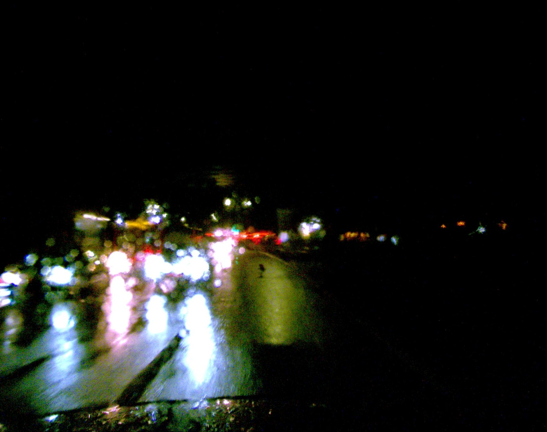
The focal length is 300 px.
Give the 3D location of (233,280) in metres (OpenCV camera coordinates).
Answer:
(-1.75, 2.72, 12.66)

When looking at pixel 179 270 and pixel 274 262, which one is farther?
pixel 274 262

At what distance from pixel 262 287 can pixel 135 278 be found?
315 inches

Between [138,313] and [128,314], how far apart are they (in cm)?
22

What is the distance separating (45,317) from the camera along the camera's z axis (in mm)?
7053

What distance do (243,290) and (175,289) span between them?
7.52ft

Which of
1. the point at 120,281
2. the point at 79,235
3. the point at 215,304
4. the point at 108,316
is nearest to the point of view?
the point at 108,316

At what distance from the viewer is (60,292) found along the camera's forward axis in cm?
868

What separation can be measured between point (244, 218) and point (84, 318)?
6059cm

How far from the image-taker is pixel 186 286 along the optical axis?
10197mm

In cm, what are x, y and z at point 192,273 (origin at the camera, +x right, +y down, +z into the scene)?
(-287, 197, 1038)

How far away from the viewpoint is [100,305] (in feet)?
27.4

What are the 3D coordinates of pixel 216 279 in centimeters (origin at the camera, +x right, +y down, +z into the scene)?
(-256, 278, 1312)

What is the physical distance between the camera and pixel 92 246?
19895mm

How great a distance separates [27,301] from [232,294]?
5.78 m

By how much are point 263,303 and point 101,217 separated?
59.3ft

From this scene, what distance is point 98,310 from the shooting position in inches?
303

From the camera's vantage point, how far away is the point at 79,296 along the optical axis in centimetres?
975

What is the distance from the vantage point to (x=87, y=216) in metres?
18.5

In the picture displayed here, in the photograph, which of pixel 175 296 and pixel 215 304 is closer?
pixel 215 304

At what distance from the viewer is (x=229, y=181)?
691 inches

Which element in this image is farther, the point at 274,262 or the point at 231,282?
the point at 274,262

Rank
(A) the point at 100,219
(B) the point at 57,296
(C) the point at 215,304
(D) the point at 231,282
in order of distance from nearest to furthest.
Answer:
(C) the point at 215,304 < (B) the point at 57,296 < (D) the point at 231,282 < (A) the point at 100,219
